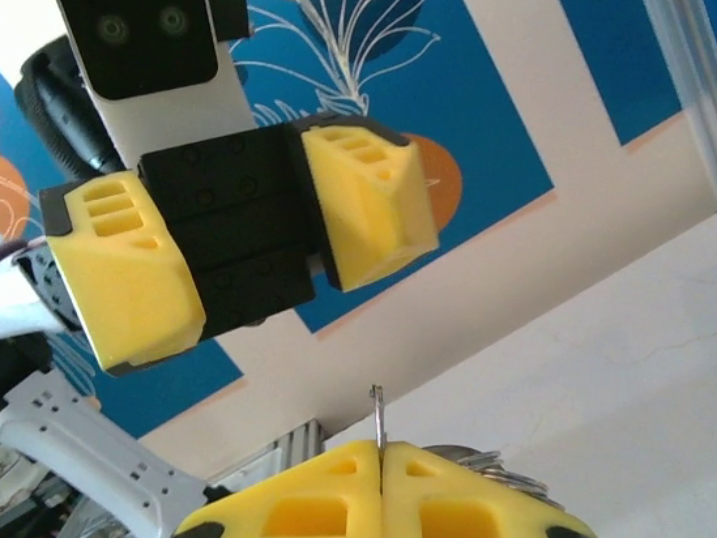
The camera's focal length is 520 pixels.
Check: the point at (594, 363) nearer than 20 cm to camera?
No
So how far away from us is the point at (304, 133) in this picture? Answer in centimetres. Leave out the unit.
18
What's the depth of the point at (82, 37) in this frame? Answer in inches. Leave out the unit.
6
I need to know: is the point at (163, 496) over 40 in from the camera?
No
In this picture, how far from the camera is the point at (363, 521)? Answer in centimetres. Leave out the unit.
6
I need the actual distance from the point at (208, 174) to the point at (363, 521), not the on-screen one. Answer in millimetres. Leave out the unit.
143
